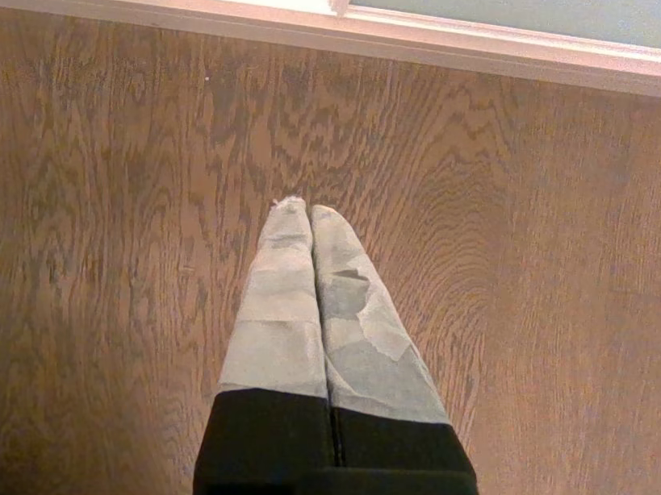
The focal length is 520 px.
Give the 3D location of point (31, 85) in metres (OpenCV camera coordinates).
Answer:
(-0.310, -0.170, 0.501)

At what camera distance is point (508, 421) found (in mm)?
606

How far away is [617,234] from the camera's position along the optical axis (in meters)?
0.615

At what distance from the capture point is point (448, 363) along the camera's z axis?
589mm

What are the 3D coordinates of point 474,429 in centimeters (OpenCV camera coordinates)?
(15.5, 20.1, 60.0)

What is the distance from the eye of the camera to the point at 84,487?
0.529 meters

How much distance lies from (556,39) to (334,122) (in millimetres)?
214

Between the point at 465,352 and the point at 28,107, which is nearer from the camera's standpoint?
the point at 28,107

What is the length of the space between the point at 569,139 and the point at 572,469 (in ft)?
1.204

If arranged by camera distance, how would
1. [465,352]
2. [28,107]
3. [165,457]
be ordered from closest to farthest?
1. [28,107]
2. [165,457]
3. [465,352]

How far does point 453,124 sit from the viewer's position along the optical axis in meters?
0.574

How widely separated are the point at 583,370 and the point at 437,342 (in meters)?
0.172

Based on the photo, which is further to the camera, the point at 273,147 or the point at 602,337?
the point at 602,337

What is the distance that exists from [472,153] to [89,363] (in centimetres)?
46.6

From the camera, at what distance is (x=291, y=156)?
547 mm

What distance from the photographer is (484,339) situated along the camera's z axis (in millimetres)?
595

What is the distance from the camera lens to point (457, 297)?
58.6 centimetres

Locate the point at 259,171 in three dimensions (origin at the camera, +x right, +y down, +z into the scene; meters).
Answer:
(-0.076, -0.080, 0.543)

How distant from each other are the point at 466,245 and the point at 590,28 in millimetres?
228

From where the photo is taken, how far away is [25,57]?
0.498 m

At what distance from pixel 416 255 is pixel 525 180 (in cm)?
14.3

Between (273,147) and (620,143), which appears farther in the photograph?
(620,143)

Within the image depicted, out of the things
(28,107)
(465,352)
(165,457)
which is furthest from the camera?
(465,352)
